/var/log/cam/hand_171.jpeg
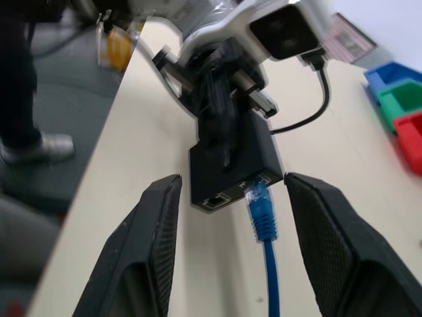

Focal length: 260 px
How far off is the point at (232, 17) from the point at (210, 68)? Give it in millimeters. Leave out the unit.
35
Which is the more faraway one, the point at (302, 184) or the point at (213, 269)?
point at (213, 269)
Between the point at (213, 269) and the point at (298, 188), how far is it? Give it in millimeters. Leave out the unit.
154
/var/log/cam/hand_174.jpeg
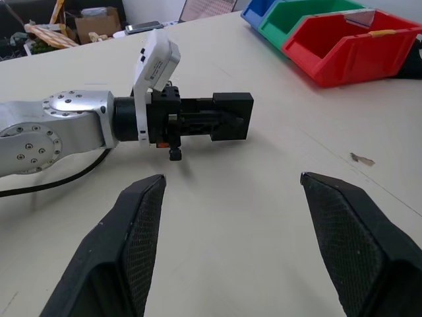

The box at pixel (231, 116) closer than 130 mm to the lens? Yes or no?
no
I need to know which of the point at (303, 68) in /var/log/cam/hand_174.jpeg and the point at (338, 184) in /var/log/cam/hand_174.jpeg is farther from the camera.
point at (303, 68) in /var/log/cam/hand_174.jpeg
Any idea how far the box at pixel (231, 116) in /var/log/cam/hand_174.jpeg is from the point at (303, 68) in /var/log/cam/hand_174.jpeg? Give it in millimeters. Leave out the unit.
232
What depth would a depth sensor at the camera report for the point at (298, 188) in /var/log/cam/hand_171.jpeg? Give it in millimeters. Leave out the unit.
89
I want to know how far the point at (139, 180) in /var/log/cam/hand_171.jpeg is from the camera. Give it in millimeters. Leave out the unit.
251
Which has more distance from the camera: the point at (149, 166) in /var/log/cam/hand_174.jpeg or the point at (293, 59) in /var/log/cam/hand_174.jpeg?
point at (293, 59) in /var/log/cam/hand_174.jpeg
